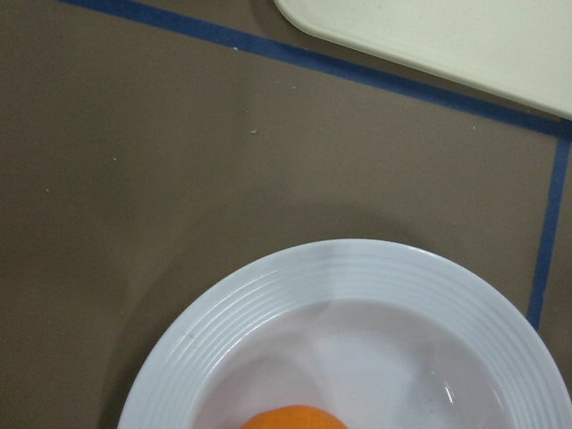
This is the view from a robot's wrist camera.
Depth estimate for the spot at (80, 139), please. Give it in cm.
21.2
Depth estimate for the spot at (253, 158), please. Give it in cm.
22.7
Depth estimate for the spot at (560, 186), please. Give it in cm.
25.9
